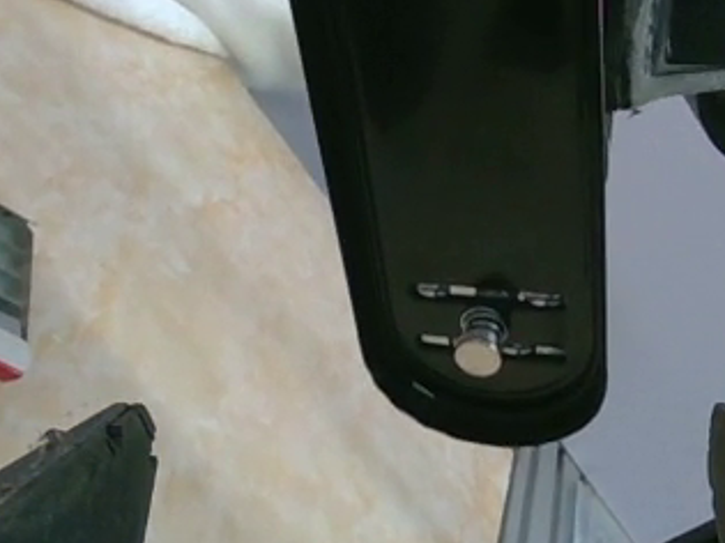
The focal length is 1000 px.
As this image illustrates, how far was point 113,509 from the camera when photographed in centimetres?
13.0

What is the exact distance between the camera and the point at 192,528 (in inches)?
14.60

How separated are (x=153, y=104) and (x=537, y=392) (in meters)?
0.421

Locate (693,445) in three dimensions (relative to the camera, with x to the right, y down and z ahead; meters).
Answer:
(0.254, 0.133, 0.744)

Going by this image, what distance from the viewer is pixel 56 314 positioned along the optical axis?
1.235 feet

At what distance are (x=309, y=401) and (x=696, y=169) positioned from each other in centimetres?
34.9

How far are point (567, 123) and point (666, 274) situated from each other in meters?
0.623

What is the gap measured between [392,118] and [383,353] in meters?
0.041

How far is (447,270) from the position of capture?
5.39 inches

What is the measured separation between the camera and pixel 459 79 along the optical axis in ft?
0.385

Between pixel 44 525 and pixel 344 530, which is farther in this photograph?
pixel 344 530

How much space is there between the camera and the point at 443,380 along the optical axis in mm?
149

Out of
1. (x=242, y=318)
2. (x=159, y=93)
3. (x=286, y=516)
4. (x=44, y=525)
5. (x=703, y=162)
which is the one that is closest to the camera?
(x=44, y=525)

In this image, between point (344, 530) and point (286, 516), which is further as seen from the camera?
point (344, 530)

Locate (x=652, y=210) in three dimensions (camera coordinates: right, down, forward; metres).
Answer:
(0.208, -0.043, 0.700)

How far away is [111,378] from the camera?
38.2 cm

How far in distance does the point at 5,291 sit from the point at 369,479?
0.223m

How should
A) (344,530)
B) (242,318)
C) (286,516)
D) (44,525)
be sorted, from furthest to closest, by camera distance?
(242,318)
(344,530)
(286,516)
(44,525)

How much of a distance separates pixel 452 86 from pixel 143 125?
1.366ft

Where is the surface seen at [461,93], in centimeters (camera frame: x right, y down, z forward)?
(1.2, -2.1, 11.9)

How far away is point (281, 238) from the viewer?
56.9cm

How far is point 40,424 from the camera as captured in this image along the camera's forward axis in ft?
1.114
